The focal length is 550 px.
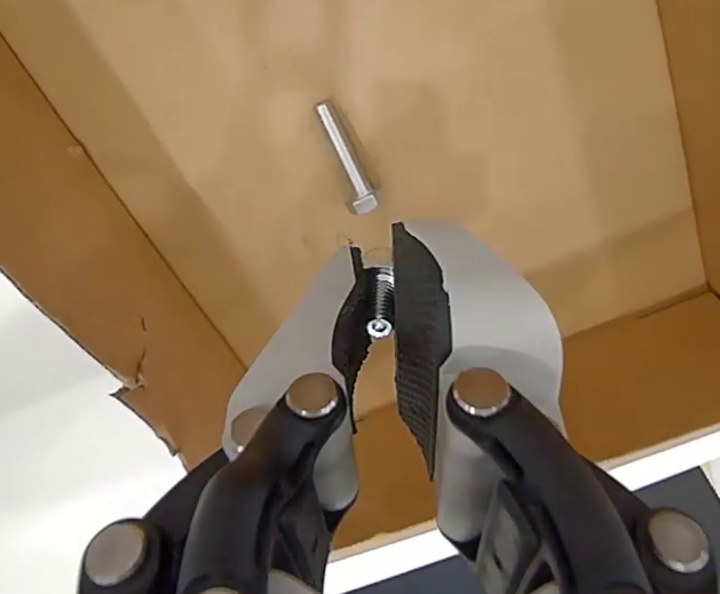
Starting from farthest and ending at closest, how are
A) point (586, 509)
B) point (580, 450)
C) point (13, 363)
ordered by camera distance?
1. point (13, 363)
2. point (580, 450)
3. point (586, 509)

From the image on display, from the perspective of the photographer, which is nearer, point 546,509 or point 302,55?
point 546,509

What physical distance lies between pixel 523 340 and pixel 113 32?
16.6 cm

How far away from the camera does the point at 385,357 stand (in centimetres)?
24.9

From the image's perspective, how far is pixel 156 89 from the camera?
19.1 cm

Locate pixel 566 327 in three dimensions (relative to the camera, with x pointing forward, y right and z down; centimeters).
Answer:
(23.8, 8.8, 1.4)

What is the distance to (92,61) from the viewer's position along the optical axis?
0.19 m

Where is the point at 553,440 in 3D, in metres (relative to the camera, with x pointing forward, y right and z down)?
(0.079, 0.027, 0.021)

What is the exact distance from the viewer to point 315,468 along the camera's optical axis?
0.282ft

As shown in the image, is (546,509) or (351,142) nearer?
(546,509)

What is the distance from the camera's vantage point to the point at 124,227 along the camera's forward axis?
0.21 metres

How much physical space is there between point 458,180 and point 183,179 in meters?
0.10

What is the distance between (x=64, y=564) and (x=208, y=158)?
0.27 m

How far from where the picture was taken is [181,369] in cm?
21.1

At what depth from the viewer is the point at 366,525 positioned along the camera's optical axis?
8.77 inches

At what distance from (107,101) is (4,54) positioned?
0.103ft

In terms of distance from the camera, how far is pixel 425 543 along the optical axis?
32.3 cm
